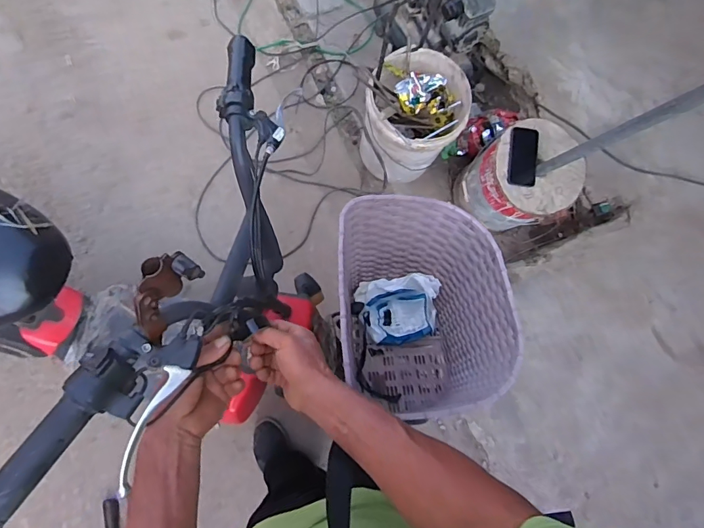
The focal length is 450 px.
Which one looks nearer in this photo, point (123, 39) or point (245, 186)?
point (245, 186)

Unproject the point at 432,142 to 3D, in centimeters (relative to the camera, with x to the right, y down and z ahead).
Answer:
(22.0, -33.3, 124.5)

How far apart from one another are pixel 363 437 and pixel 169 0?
187.3 cm

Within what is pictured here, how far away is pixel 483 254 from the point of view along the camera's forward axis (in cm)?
75.8

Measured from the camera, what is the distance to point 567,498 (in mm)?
1428

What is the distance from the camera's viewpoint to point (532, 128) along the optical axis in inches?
49.66

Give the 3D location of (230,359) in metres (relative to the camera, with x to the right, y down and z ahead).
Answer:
(-0.142, 0.111, 0.518)

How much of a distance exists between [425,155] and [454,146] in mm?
262

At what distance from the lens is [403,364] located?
2.860 ft

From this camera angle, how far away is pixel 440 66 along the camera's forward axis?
1.346m

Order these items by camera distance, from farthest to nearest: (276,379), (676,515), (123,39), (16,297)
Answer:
(123,39) > (676,515) > (16,297) > (276,379)

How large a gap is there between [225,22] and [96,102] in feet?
1.861

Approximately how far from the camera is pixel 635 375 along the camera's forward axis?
55.27 inches

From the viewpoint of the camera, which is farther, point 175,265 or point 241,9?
point 241,9

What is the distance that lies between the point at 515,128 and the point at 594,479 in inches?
42.66

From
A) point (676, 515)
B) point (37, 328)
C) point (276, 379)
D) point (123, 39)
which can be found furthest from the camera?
point (123, 39)

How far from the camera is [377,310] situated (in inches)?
34.30

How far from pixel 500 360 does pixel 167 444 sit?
477 mm

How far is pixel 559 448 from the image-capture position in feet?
4.607

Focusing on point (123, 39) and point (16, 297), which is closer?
point (16, 297)

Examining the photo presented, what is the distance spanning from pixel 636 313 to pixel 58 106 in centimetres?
203.5

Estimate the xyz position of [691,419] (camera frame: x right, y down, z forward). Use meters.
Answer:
(1.022, 0.470, 1.396)

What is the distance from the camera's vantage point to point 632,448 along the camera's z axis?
1386 mm
